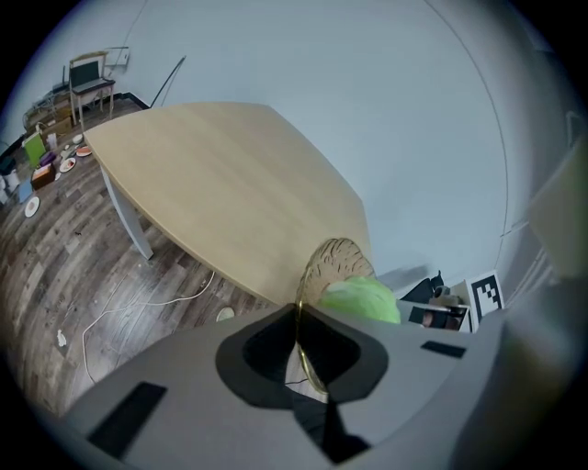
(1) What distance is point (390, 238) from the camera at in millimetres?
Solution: Around 1215 mm
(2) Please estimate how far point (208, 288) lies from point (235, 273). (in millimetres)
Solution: Around 747 mm
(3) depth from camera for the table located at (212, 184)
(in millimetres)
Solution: Around 238 mm
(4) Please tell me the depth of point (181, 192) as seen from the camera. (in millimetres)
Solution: Around 190 mm
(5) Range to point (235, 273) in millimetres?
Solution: Around 203 mm
